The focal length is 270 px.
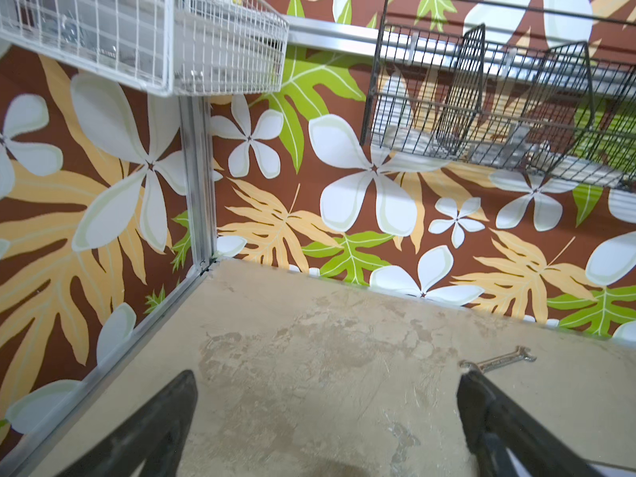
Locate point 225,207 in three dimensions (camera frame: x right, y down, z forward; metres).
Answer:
(-0.188, -0.059, 0.557)

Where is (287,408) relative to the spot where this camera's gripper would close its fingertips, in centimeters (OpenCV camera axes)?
(-4.1, 14.1, 22.9)

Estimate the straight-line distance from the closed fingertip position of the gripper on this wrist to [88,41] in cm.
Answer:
24.3

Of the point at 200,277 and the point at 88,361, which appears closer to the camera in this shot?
the point at 88,361

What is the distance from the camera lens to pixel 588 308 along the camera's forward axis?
19.94 inches

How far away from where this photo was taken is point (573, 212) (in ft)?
1.442

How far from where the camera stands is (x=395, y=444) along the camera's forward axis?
0.303 m

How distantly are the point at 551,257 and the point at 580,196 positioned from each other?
0.112 metres

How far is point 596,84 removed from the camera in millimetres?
346

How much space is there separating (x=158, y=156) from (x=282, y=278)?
283 mm

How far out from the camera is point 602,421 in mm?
350

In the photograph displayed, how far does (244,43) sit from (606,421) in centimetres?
63.7

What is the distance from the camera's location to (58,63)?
0.883ft

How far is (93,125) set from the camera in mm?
315

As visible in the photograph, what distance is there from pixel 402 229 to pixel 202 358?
0.387 m

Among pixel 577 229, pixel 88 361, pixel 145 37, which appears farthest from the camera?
pixel 577 229

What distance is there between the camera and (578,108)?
0.373m

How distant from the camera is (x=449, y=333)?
45.7 centimetres

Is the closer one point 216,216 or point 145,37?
point 145,37

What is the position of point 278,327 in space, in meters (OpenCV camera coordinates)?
(-0.061, 0.131, 0.428)

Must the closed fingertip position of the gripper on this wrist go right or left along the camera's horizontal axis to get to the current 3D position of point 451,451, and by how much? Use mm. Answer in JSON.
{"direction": "right", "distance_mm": 149}

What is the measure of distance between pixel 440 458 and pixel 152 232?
1.620ft

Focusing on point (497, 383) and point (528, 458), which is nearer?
point (528, 458)

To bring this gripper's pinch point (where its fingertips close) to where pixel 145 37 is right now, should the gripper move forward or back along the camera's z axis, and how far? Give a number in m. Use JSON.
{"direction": "forward", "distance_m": 0.076}

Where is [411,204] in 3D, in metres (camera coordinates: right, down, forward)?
(0.173, -0.058, 0.486)

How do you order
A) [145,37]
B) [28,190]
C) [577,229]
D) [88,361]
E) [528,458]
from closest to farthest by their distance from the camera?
[528,458]
[145,37]
[28,190]
[88,361]
[577,229]

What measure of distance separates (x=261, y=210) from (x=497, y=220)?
445 millimetres
